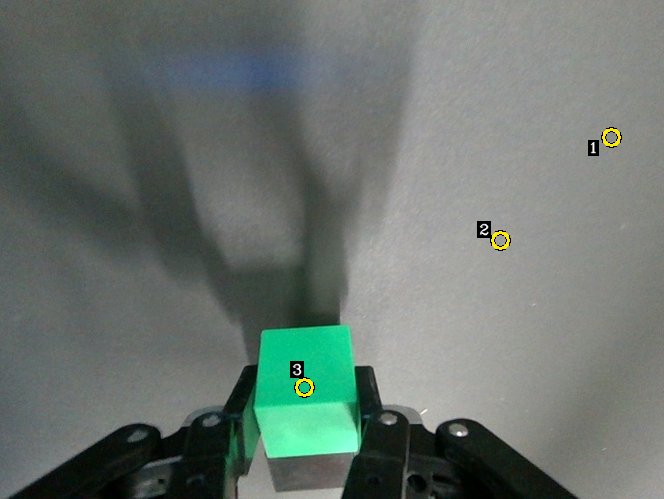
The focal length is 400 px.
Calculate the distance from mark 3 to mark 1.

137 mm

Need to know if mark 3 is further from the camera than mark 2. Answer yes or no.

no

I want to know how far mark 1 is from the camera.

139 mm

